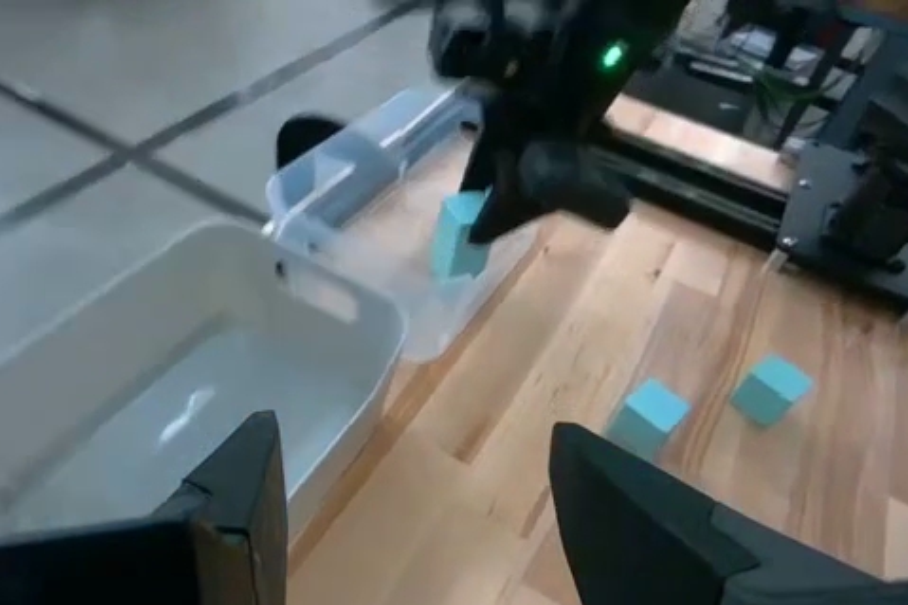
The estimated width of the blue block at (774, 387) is 0.040m.
